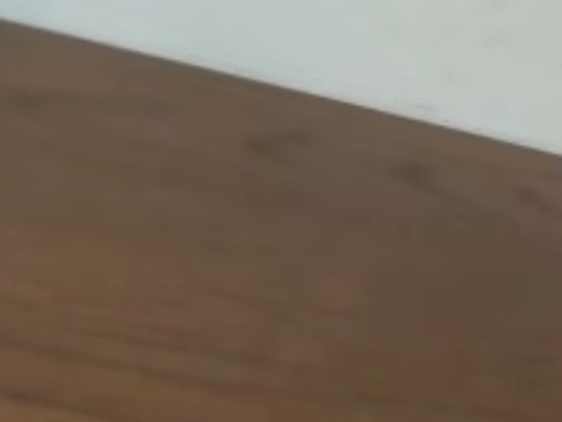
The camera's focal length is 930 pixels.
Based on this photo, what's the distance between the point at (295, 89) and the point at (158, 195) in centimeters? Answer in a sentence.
The estimated distance from the point at (158, 195) to the point at (295, 89) is 18 cm.

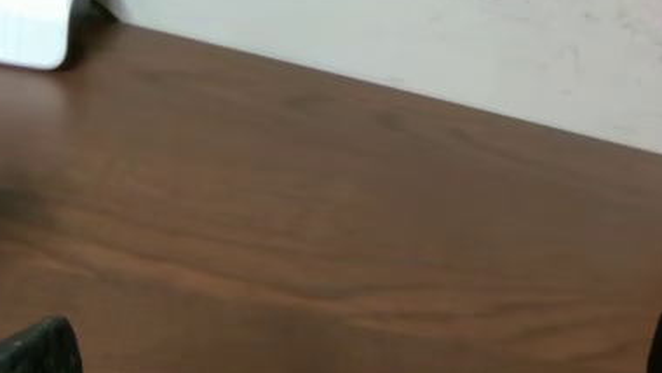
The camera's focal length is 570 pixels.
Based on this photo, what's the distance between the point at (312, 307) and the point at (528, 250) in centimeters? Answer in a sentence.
The estimated distance from the point at (528, 250) to the point at (312, 307) is 19 cm.

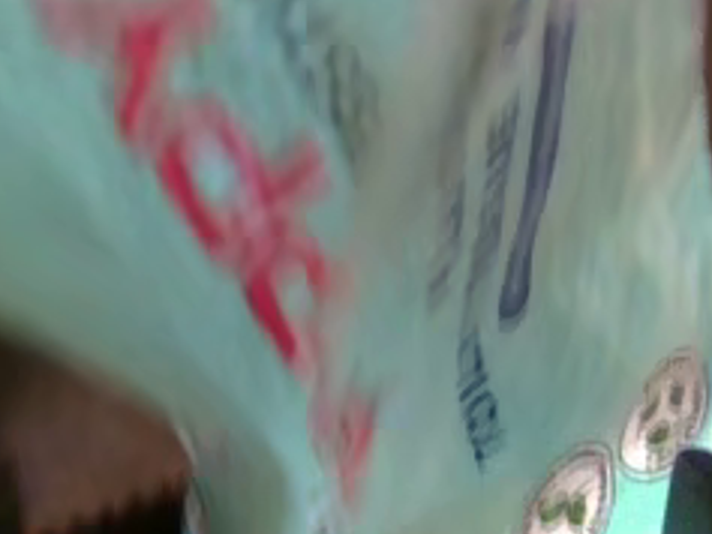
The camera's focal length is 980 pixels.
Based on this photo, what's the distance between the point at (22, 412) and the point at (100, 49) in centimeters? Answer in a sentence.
The estimated distance from the point at (100, 49) to the point at (22, 412) is 4 cm.

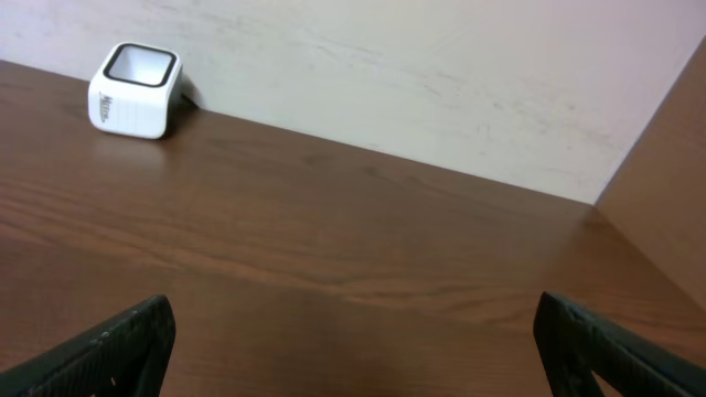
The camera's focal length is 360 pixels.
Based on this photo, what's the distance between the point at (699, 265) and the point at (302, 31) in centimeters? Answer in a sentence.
The estimated distance from the point at (302, 31) to the point at (699, 265) is 64 cm.

